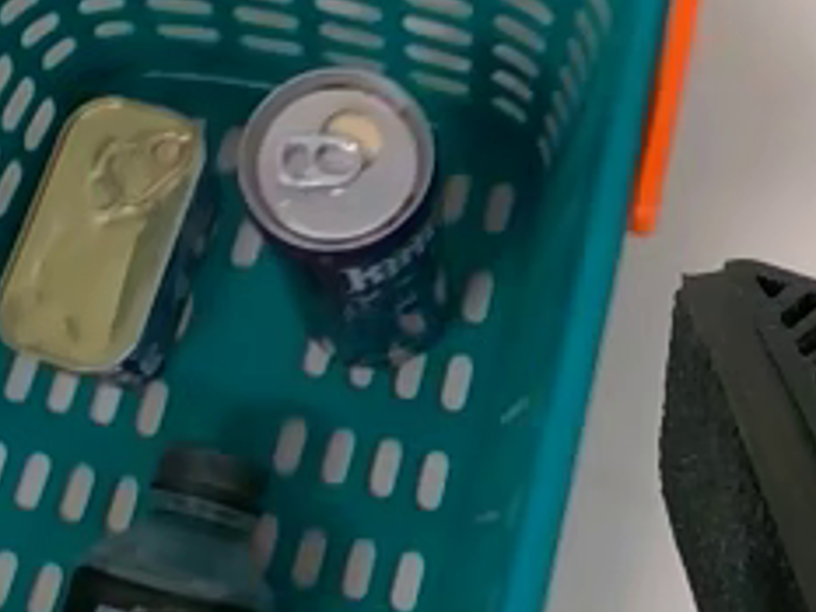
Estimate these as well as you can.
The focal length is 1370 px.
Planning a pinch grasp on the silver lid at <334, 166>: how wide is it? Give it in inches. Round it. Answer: 2 in
